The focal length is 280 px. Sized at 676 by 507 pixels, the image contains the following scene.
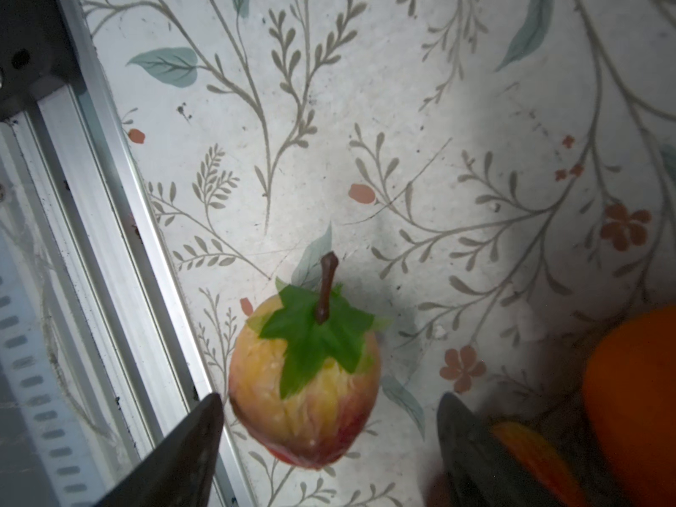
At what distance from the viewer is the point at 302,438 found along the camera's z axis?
77mm

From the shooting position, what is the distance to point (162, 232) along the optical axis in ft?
0.43

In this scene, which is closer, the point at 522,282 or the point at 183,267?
the point at 522,282

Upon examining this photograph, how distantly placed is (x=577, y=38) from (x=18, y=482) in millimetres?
348

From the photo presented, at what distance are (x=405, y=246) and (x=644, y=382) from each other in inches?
2.88

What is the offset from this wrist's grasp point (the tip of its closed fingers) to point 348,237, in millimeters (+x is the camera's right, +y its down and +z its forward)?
(7, -55, 22)

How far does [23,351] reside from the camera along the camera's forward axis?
0.15 metres

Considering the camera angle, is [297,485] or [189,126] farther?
[297,485]

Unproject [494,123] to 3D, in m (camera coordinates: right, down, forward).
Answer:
(0.056, -0.044, 0.102)

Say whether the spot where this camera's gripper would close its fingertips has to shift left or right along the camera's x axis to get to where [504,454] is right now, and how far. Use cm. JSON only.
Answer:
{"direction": "right", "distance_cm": 4.4}

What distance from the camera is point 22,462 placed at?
169 millimetres

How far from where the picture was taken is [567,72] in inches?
3.78

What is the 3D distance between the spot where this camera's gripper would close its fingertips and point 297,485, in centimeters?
7.6

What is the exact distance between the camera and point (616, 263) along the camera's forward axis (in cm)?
10.3

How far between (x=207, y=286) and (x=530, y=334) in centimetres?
13.8

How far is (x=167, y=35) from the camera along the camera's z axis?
0.12 m

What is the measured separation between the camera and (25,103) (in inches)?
5.10

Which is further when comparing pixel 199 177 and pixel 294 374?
pixel 199 177

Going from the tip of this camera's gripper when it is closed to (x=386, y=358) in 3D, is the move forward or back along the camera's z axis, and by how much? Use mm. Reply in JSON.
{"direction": "forward", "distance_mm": 28}

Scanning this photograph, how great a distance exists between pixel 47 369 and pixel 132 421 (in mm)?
55

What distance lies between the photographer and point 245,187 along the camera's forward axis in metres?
0.12

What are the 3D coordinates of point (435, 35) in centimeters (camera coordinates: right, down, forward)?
(3.5, -7.3, 10.0)

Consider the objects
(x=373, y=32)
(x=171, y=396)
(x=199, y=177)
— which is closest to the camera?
(x=373, y=32)

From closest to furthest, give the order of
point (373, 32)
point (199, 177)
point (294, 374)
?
1. point (294, 374)
2. point (373, 32)
3. point (199, 177)

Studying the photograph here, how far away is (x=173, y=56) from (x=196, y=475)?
5.64 inches

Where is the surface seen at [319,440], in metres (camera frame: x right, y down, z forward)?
(-0.005, 0.047, 0.077)

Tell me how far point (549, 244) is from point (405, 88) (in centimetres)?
7.5
